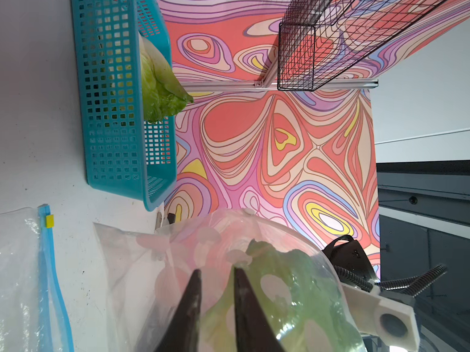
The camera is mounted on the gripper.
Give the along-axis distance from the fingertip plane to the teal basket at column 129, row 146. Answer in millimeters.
222 millimeters.
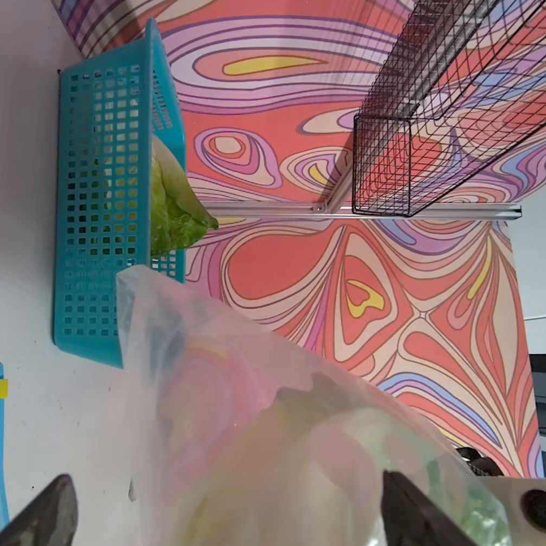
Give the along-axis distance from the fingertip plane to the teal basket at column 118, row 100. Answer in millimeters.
341 millimeters.
